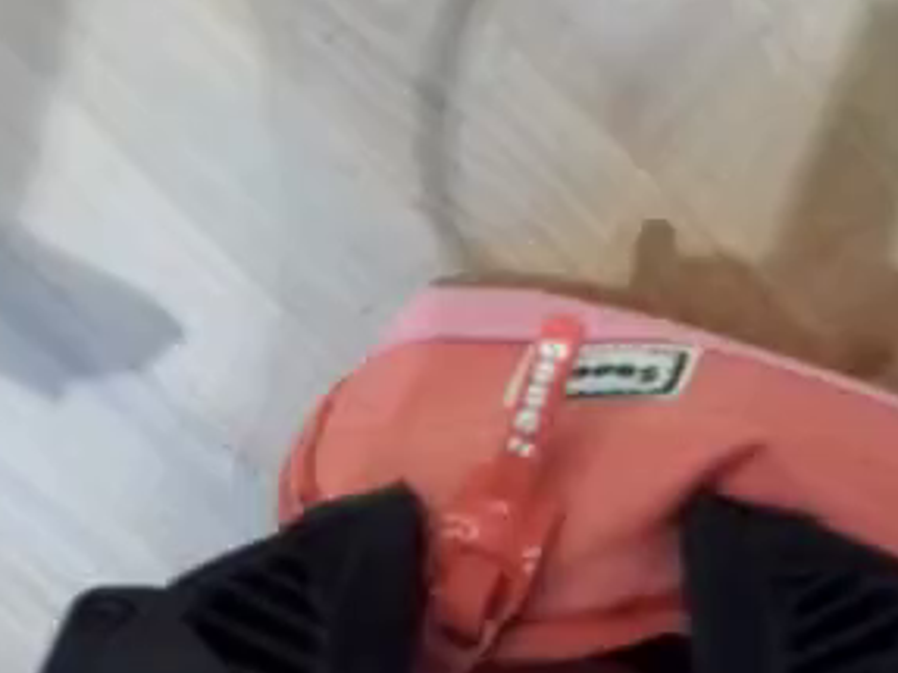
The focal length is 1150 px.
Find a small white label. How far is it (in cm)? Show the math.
Pixel: (624, 367)
Opposite edges: (574, 370), (693, 370)
Size in the image = 693 - 574 = 119 px
Real size ≈ 2.4 cm
Distance = focal length * real size / size in the image = 1150 * 2.4 / 119 = 23.2 cm
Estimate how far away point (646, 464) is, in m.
0.22
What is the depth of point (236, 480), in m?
0.32
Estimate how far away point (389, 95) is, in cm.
25.1
